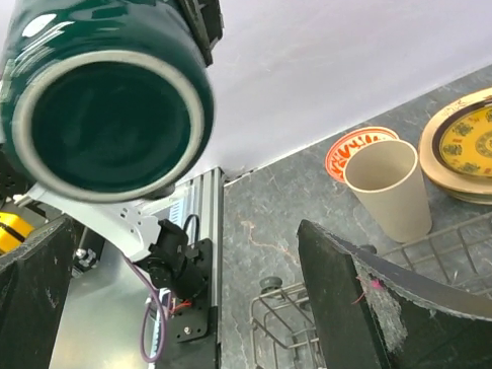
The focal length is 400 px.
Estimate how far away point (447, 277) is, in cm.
47.3
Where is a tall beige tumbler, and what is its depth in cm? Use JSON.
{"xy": [383, 174], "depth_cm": 53.0}
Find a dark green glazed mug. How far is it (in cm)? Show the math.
Pixel: (106, 104)
Endpoints: (3, 77), (206, 77)
Size in pixels = 206 − 3 = 203 px
True size ≈ 7.0 cm
Distance = focal length × true size ÷ size in pixels = 400 × 7.0 ÷ 203 = 13.8 cm
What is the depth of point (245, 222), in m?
0.748
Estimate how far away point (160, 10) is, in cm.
14.8
